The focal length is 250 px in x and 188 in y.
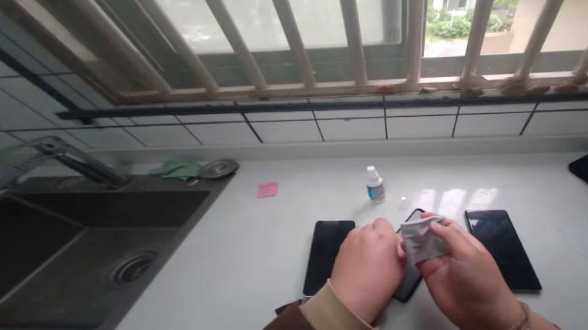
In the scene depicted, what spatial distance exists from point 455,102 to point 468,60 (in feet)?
0.32

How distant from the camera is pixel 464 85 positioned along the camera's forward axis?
14.98 inches

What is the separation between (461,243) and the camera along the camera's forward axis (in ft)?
0.73

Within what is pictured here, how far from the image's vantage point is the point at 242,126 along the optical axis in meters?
0.63

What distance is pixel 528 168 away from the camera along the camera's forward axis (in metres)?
0.41

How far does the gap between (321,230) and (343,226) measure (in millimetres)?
38

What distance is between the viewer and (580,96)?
0.32 metres

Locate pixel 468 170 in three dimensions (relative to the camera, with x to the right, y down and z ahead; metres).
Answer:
(0.373, 0.018, 0.457)

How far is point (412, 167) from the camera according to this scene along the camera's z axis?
0.51 m

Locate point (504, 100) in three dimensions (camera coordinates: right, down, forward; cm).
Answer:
(39.0, -16.8, 37.4)

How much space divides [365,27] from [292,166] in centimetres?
45.6

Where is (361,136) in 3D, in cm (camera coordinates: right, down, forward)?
(14.8, -8.7, 54.8)

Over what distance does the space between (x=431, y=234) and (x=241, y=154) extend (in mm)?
529

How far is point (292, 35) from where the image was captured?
1.416 feet

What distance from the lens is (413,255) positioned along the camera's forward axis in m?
0.27

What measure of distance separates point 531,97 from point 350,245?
0.48 meters

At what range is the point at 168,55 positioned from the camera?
1.801ft
